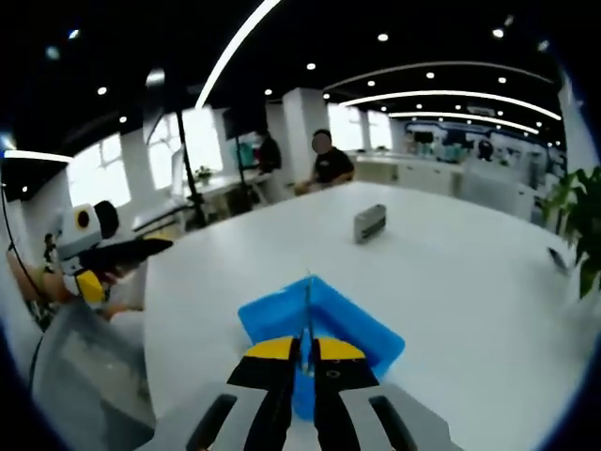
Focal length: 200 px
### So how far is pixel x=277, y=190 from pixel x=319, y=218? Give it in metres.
It's about 1.86 meters.

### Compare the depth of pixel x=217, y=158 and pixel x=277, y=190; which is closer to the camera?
Pixel x=277, y=190 is in front.

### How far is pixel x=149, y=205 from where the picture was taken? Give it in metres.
Its depth is about 3.08 meters.

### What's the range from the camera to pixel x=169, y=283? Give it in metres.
The depth is 0.39 meters.

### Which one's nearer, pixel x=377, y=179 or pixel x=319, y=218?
Should be pixel x=319, y=218.

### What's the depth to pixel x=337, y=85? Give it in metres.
I'd say 3.13 meters.

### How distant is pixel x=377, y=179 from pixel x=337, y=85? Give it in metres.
About 2.22 meters, straight-line.

